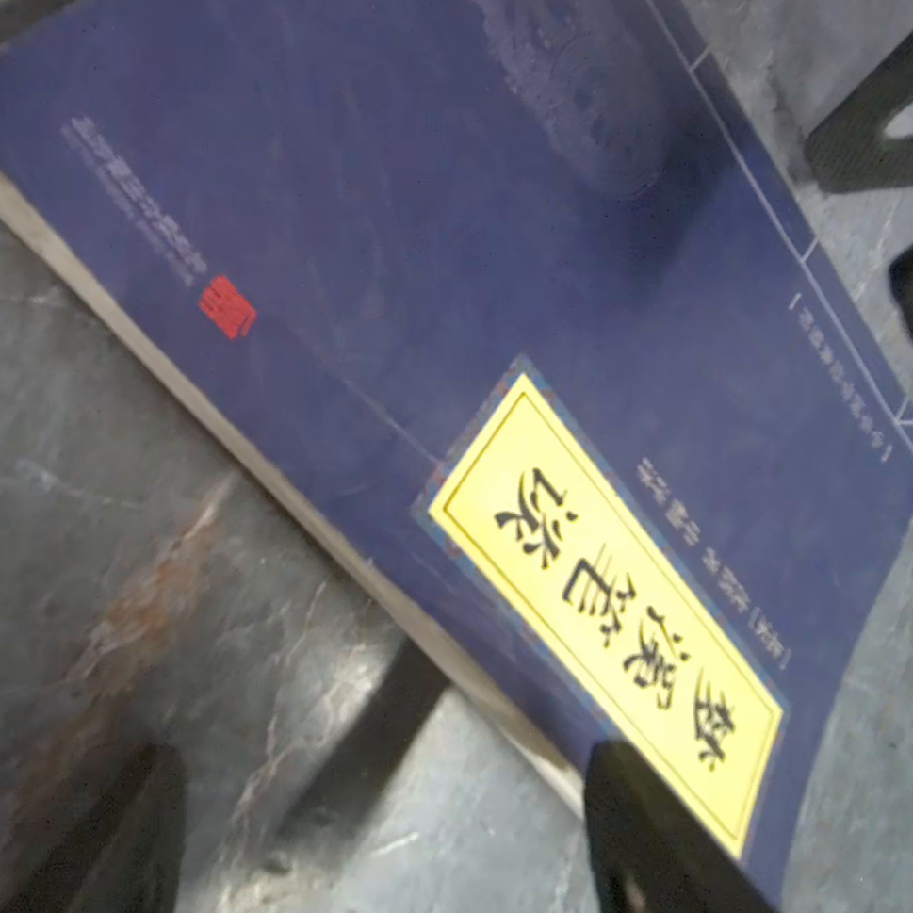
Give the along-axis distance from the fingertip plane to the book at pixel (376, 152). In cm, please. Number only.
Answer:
4.8
